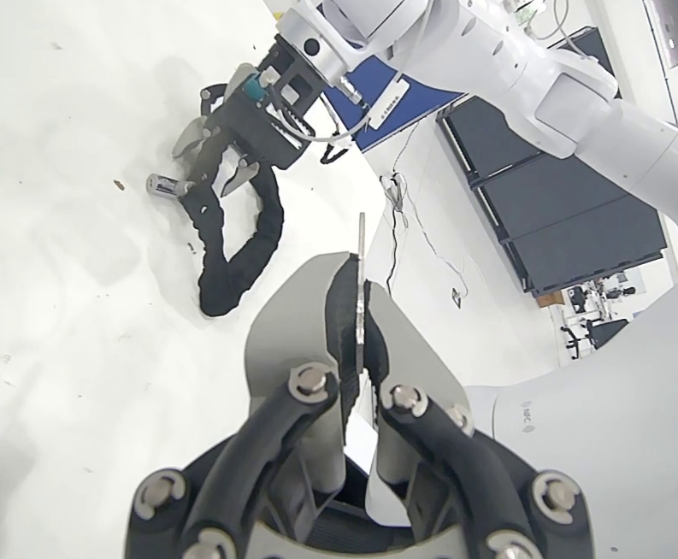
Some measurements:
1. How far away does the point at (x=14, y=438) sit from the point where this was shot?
~243 mm
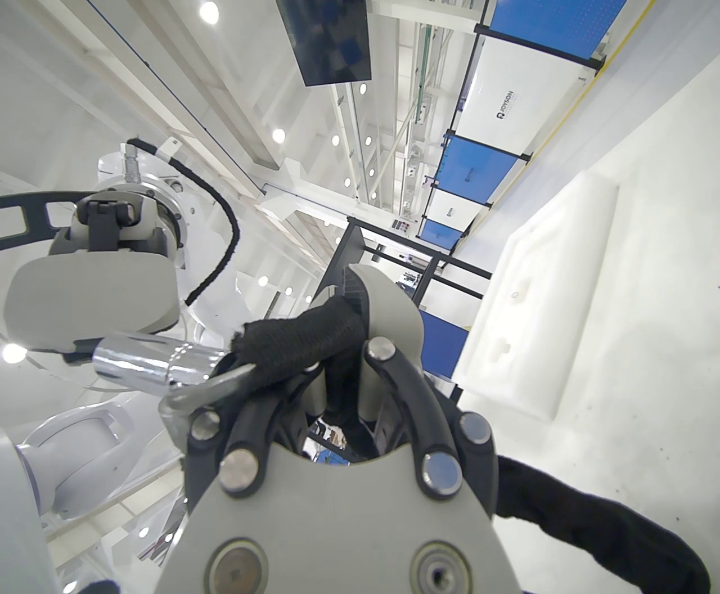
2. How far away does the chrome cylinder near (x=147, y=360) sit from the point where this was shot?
~93 mm
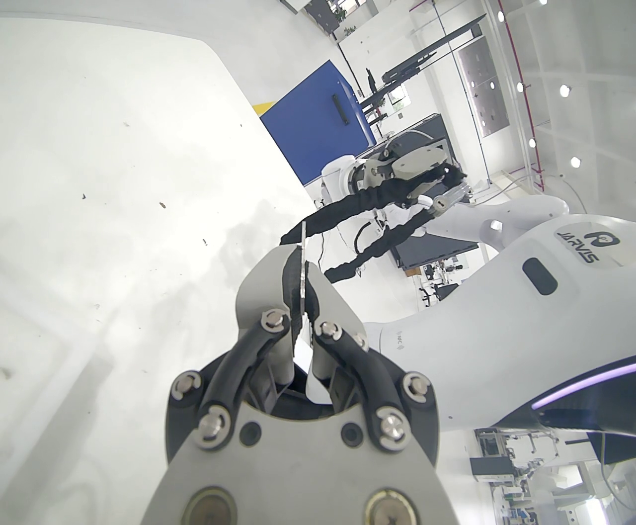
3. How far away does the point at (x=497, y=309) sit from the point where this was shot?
~344 mm
